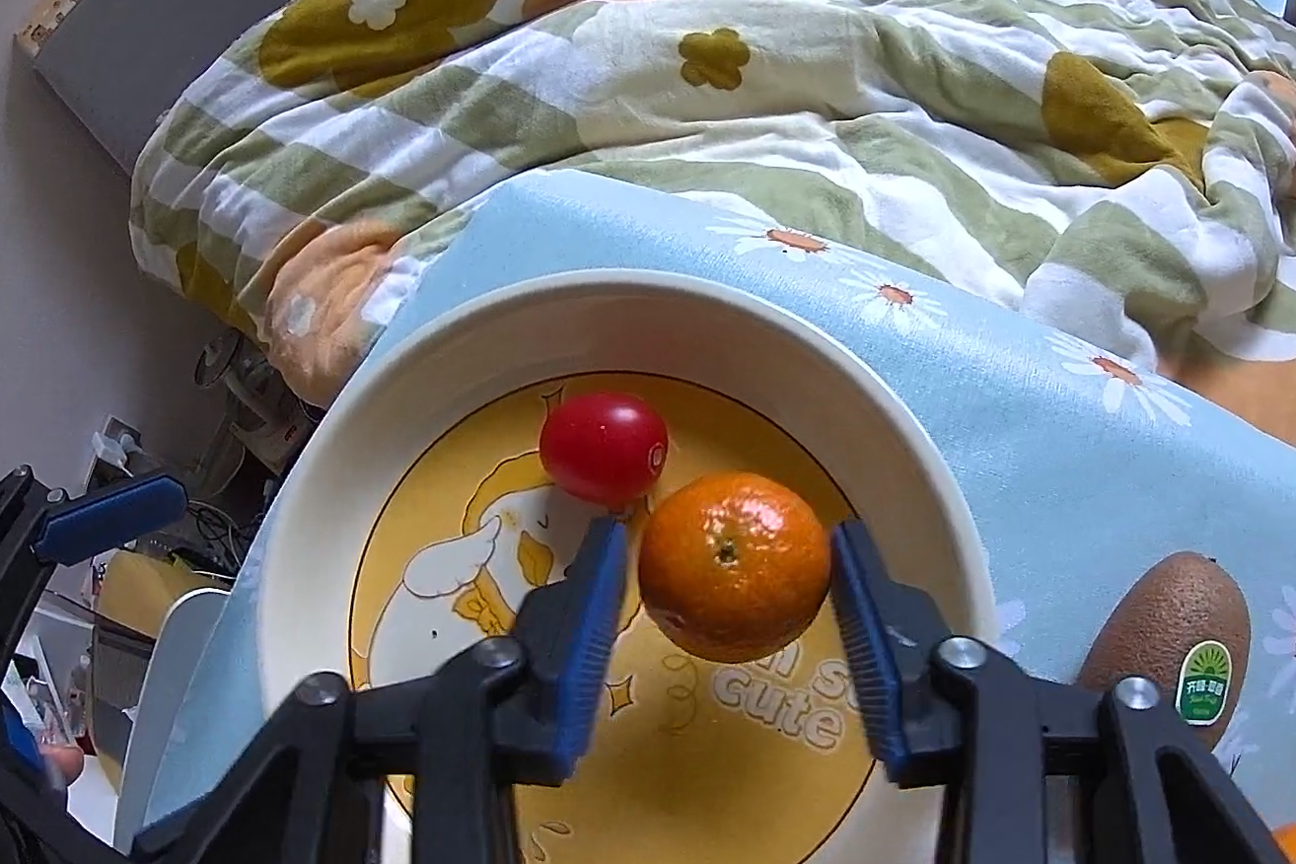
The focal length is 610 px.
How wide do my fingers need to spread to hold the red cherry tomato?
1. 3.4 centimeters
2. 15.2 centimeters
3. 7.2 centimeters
1
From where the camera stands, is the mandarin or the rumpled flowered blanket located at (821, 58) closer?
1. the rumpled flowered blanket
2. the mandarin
2
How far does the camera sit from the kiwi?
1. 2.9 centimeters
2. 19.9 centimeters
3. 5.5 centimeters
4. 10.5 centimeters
4
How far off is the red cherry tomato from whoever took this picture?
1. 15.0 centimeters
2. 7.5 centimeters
1
